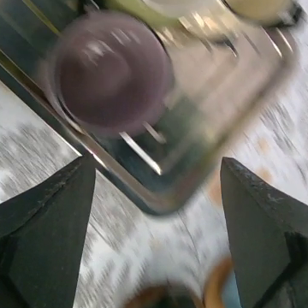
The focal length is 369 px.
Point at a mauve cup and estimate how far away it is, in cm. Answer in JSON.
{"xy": [112, 72], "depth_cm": 26.9}
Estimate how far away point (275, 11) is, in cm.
31.4
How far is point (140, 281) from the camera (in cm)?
37.1
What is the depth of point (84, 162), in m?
0.14
